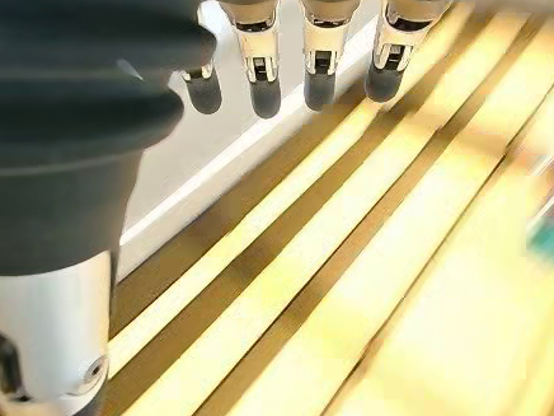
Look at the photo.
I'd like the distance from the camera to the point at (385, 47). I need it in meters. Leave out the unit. 0.15
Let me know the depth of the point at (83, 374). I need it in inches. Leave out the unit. 3
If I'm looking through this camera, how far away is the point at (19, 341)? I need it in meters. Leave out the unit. 0.06
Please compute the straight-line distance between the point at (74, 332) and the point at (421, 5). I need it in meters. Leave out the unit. 0.11
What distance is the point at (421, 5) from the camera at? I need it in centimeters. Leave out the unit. 11
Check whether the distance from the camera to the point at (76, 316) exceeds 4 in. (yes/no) no
